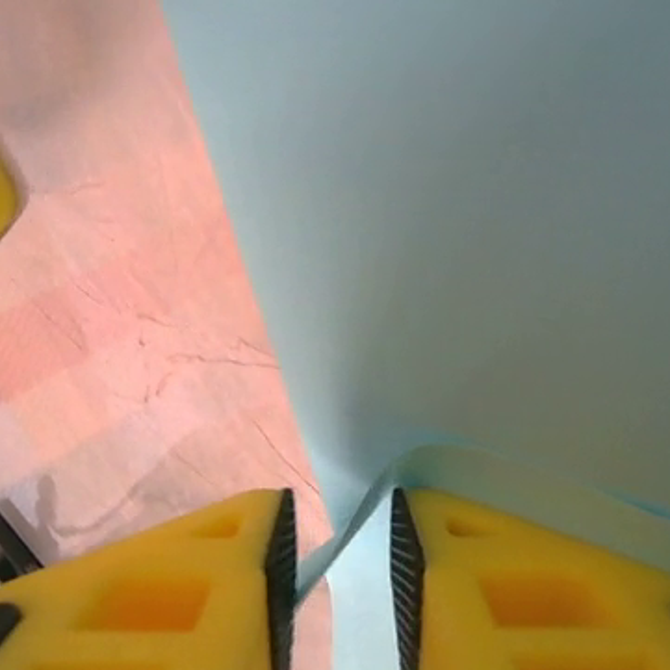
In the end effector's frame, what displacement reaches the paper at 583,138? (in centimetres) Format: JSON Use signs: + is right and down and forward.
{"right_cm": 1.8, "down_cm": -5.6, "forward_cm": -1.4}
